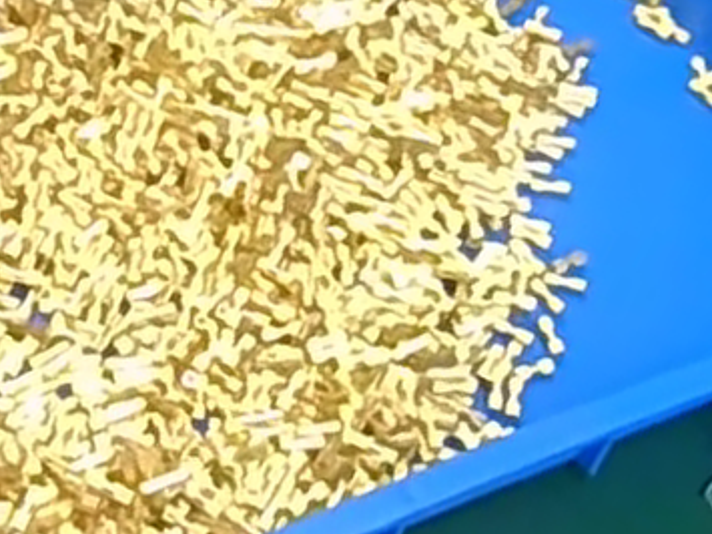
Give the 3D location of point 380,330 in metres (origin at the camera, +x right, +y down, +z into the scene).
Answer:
(0.008, 0.022, 0.497)

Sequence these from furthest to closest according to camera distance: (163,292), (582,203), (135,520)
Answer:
(582,203) → (163,292) → (135,520)

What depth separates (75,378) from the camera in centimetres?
46.3

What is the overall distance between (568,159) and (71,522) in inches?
9.95

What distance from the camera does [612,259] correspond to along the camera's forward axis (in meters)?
0.540

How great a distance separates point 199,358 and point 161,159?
0.286 feet

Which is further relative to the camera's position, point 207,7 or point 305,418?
point 207,7

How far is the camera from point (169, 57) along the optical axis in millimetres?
542

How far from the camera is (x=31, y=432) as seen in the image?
0.445 m

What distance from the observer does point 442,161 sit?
0.538 m

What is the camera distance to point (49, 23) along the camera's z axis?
0.527 meters

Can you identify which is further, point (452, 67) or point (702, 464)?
point (452, 67)

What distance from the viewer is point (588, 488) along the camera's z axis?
1.600ft

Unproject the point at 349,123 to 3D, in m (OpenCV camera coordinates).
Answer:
(-0.003, -0.055, 0.537)

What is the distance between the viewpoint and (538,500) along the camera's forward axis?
1.591 feet

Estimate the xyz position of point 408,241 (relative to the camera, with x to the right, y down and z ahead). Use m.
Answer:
(0.019, -0.009, 0.521)

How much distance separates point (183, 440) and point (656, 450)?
0.168 meters

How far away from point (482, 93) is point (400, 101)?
0.036 m

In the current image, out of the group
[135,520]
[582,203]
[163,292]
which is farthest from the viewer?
[582,203]

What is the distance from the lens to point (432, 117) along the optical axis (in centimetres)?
54.5

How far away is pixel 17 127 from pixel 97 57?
0.049 metres
